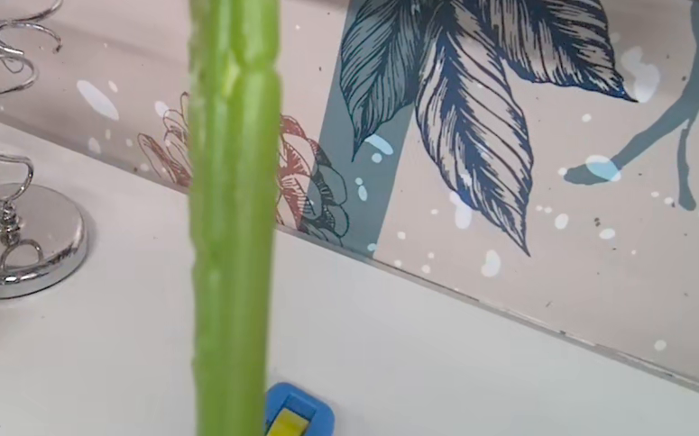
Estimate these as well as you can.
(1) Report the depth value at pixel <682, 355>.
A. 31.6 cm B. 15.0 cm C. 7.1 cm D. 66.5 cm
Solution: D.
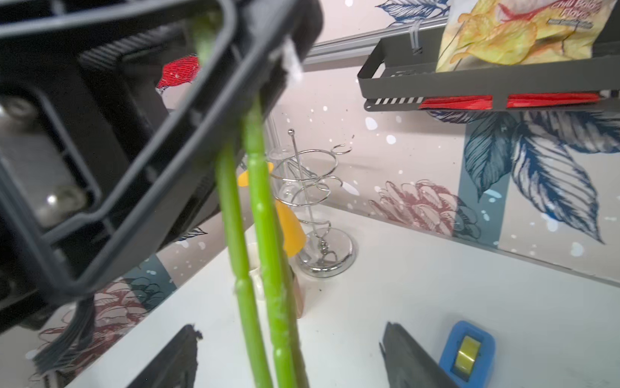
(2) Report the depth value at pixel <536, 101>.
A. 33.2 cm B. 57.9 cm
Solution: A.
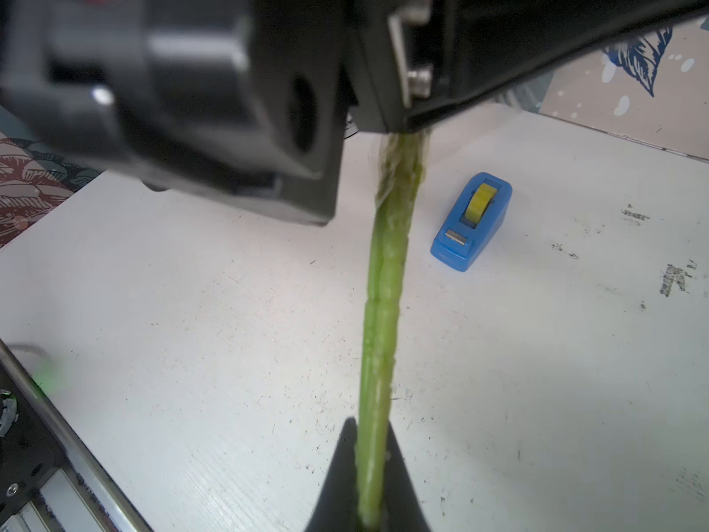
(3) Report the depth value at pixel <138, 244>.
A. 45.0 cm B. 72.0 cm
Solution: A.
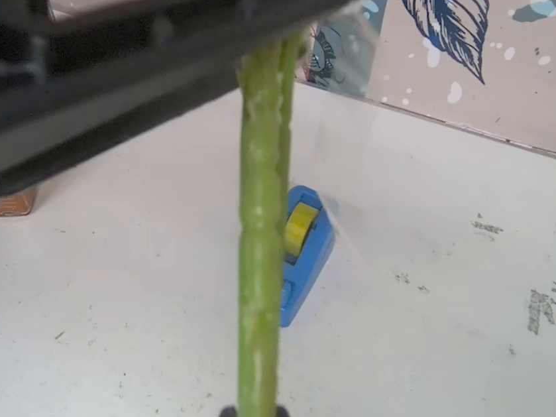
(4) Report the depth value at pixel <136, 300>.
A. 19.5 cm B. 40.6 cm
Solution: B.
